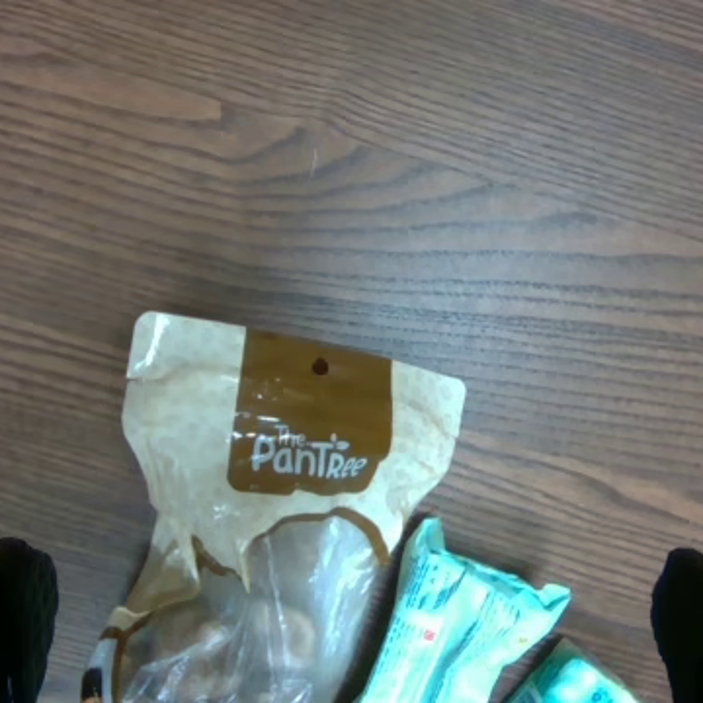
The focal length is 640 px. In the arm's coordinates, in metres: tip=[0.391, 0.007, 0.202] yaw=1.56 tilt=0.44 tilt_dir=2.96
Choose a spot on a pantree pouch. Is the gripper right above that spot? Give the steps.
Pantree pouch: pixel (291, 432)
Where the gripper would land: (313, 429)
Error right in the picture ~ -0.008 m
Error up in the picture ~ -0.001 m
Picture right, in the arm's axes = (cos(yaw), sin(yaw)) = (cos(1.56), sin(1.56)) = (0.011, 1.000)
Picture up, in the arm's axes = (-sin(yaw), cos(yaw)) = (-1.000, 0.011)
Move = error right * picture right + error up * picture up = -0.008 * (0.011, 1.000) + (-0.001) * (-1.000, 0.011) = (0.001, -0.008) m
New position = tip + move = (0.391, 0.007) + (0.001, -0.008) = (0.392, -0.001) m
Length of the move = sqrt(0.001**2 + (-0.008)**2) = 0.008 m
Lined up (within 0.02 m)? 0.008 < 0.02, so yes
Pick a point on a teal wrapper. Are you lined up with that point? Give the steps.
Teal wrapper: pixel (573, 674)
Where the gripper would land: (313, 429)
Error right in the picture ~ 0.121 m
Error up in the picture ~ -0.119 m
Picture right, in the arm's axes = (cos(yaw), sin(yaw)) = (cos(1.56), sin(1.56)) = (0.011, 1.000)
Picture up, in the arm's axes = (-sin(yaw), cos(yaw)) = (-1.000, 0.011)
Move = error right * picture right + error up * picture up = 0.121 * (0.011, 1.000) + (-0.119) * (-1.000, 0.011) = (0.120, 0.120) m
New position = tip + move = (0.391, 0.007) + (0.120, 0.120) = (0.511, 0.127) m
Length of the move = sqrt(0.120**2 + 0.120**2) = 0.170 m
Lined up (within 0.02 m)? 0.170 >= 0.02, so no
